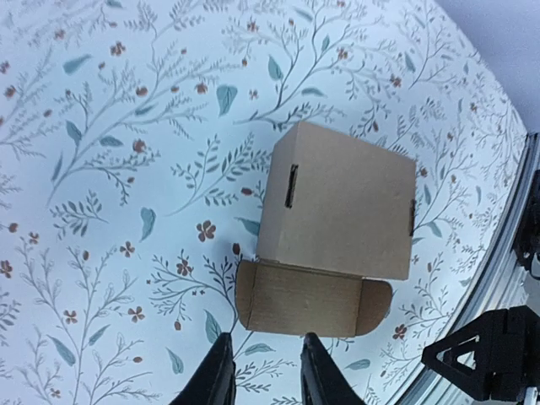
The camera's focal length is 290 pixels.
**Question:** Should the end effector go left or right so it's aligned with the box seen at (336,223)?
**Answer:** right

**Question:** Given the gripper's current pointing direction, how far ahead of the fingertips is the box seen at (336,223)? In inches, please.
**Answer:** around 4.2 in

